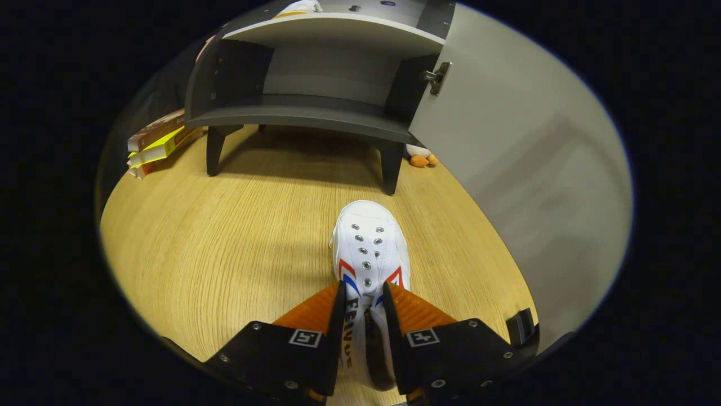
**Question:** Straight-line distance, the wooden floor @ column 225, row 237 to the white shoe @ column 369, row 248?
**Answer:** Approx. 17.5 centimeters.

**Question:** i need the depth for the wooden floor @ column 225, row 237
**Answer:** Approx. 17.5 centimeters.

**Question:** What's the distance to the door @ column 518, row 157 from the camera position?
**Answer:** Approx. 9.3 centimeters.

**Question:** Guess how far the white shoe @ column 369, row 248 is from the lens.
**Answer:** Approx. 15.6 centimeters.

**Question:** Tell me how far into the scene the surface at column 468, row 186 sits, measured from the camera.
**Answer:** Approx. 14.5 centimeters.

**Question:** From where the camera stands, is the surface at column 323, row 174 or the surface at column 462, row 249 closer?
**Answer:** The surface at column 462, row 249.

